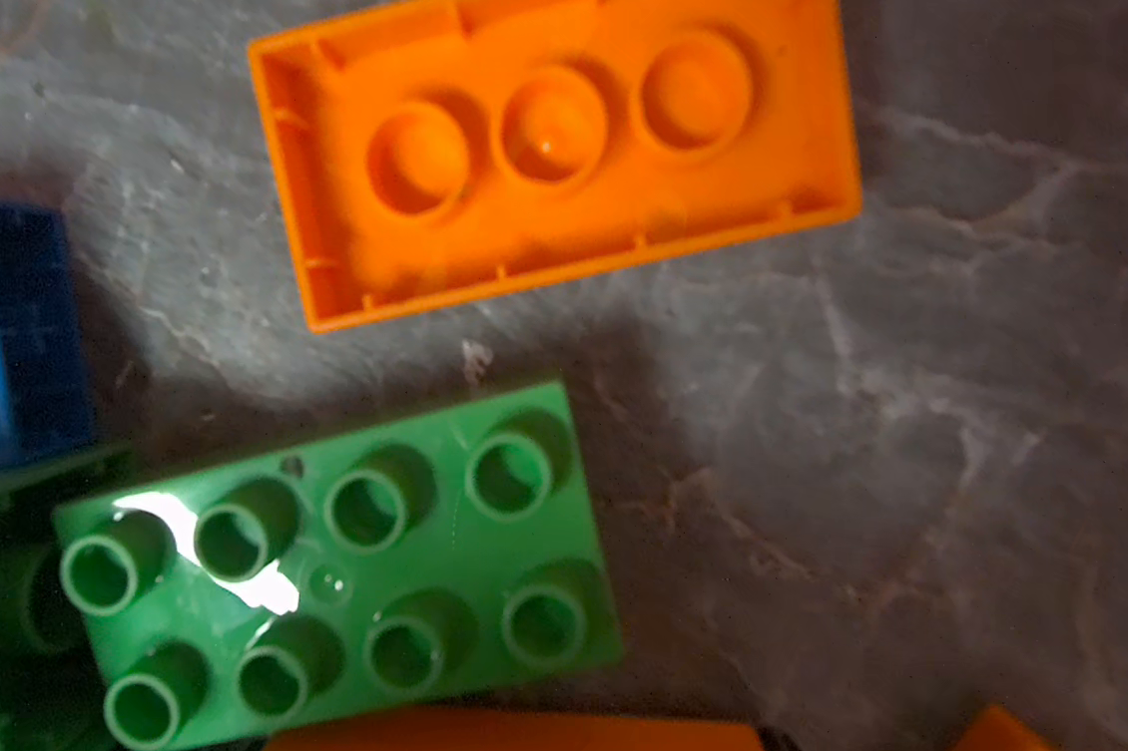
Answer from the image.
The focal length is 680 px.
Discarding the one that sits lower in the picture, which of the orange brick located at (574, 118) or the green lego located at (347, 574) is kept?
the orange brick
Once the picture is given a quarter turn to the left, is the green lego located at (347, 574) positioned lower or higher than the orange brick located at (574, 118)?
lower
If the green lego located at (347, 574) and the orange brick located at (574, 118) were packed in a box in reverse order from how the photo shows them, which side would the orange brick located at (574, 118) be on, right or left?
left
